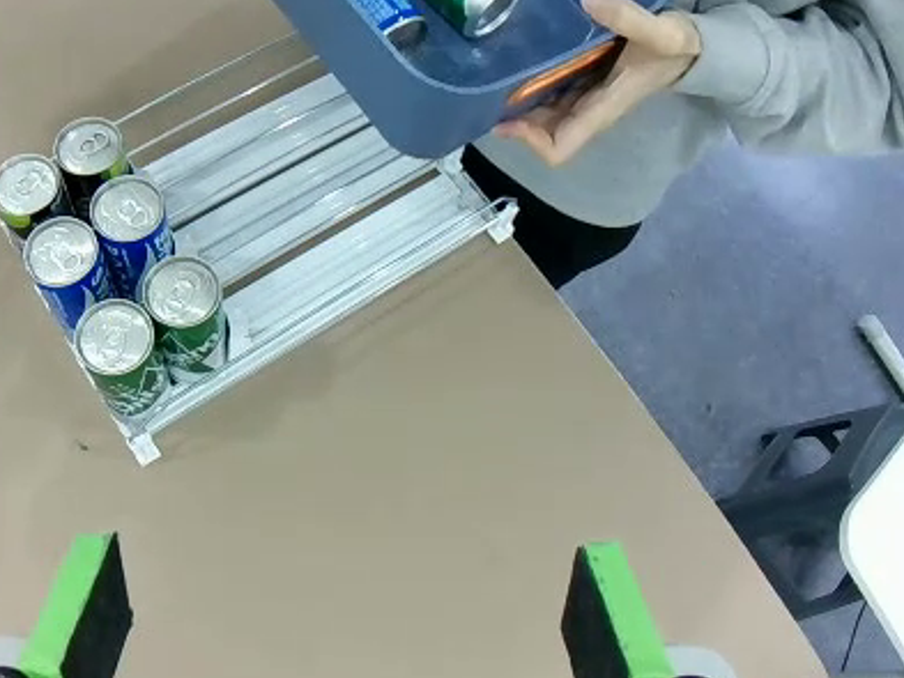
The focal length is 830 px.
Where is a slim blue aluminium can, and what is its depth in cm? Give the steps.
Position in the image: (127, 214)
Opposite edges: (101, 244), (168, 228)
Apparent size = √((168 − 101)² + (244 − 228)²) = 69 px
True size ≈ 4.7 cm
Distance from the camera = focal length × true size ÷ apparent size = 830 × 4.7 ÷ 69 = 56.5 cm
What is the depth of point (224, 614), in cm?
59.8
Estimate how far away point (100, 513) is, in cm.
61.5
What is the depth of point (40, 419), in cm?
63.6
